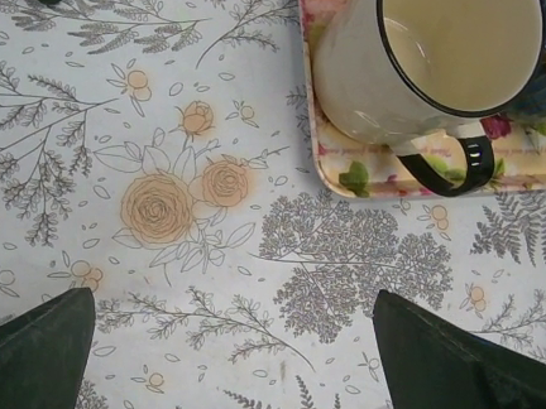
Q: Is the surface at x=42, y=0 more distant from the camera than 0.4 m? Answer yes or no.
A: No.
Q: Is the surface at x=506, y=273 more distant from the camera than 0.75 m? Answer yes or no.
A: No.
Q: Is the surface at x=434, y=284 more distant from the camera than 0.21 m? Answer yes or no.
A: Yes.
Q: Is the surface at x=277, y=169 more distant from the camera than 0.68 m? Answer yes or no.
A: No.
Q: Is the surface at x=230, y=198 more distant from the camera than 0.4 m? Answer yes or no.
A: No.
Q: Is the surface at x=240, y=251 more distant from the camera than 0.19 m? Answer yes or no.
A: Yes.
